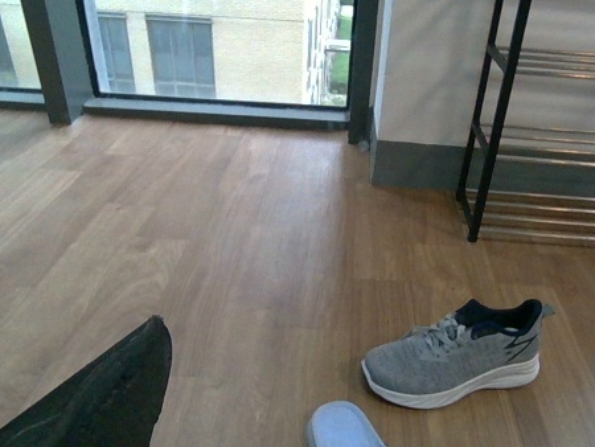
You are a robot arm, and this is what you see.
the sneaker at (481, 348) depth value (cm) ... 67.7
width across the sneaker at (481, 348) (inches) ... 4.0
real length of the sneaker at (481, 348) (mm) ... 233
